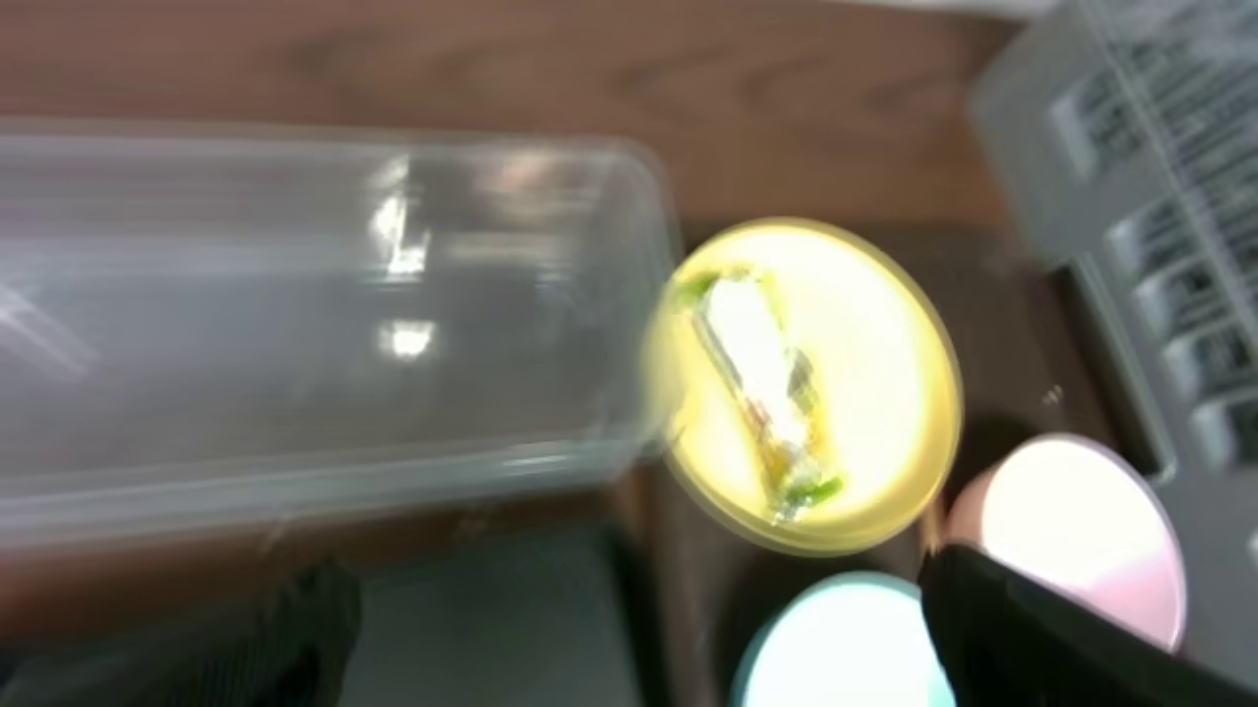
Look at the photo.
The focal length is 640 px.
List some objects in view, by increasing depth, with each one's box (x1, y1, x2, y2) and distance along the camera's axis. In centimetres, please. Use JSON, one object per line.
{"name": "clear plastic container", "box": [0, 126, 676, 546], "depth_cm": 30.6}
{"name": "light blue cup", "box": [731, 571, 955, 707], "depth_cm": 31.8}
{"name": "pink cup", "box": [945, 434, 1187, 652], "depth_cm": 36.5}
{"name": "yellow bowl", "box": [647, 220, 963, 556], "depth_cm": 38.7}

